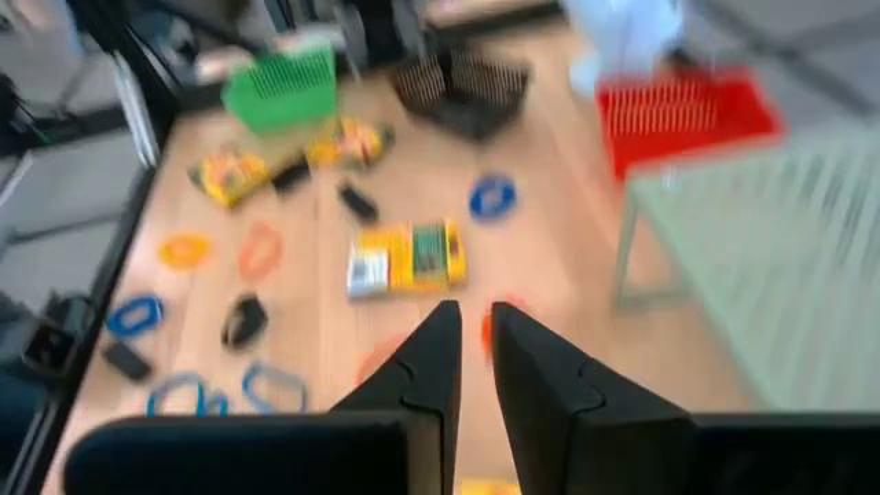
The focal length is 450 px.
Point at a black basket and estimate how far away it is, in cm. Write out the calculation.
Pixel: (459, 88)
Edge pixels: (396, 71), (519, 108)
Size in the image = sqrt((519 - 396)^2 + (108 - 71)^2) = 128 px
Physical size ≈ 16.7 cm
Depth = focal length * physical size / size in the image = 450 * 16.7 / 128 = 58.7 cm
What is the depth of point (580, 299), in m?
0.39
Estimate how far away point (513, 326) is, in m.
0.09
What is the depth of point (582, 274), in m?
0.40
